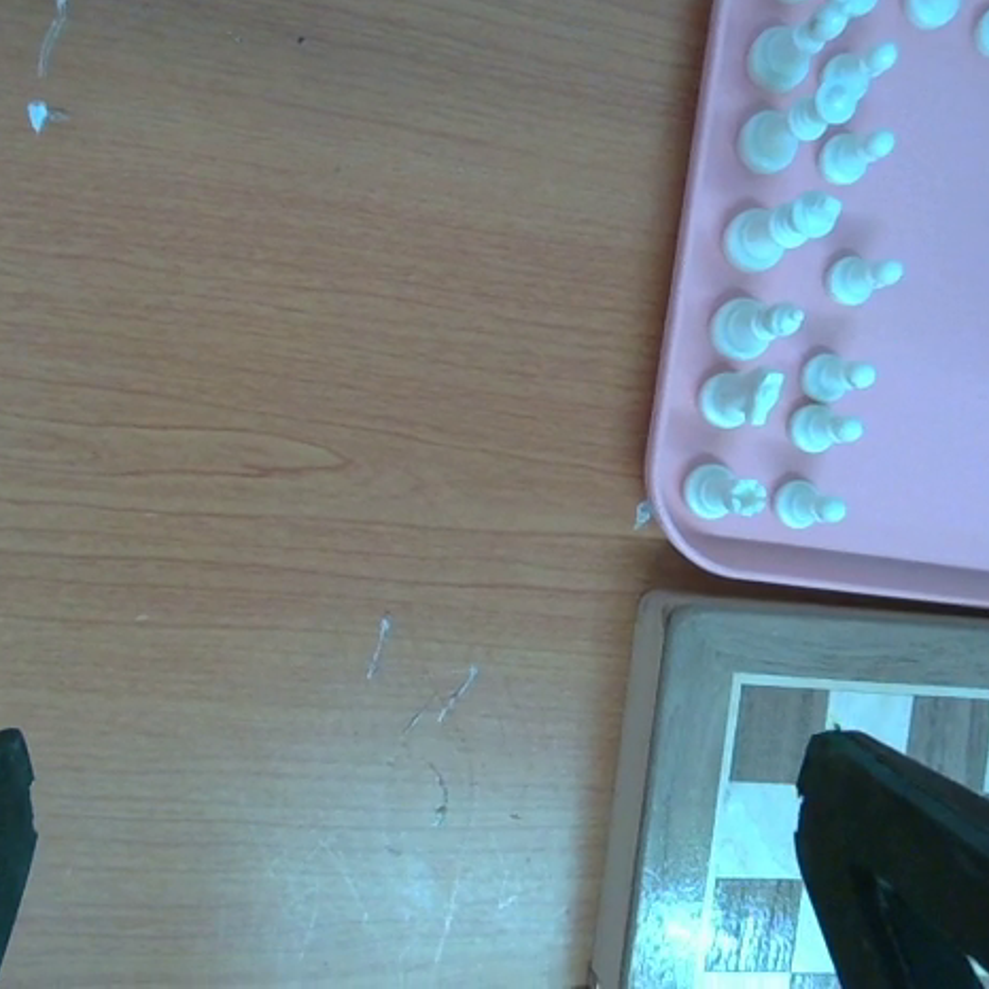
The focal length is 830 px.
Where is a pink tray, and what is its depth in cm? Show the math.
Pixel: (966, 484)
Endpoints: (871, 13), (871, 593)
Span in pixels = 593 - 13 = 580 px
Real span ≈ 18.9 cm
Depth = focal length · real span / span in pixels = 830 · 18.9 / 580 = 27.0 cm
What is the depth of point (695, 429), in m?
0.268
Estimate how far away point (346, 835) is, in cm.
26.4
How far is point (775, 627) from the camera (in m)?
0.253
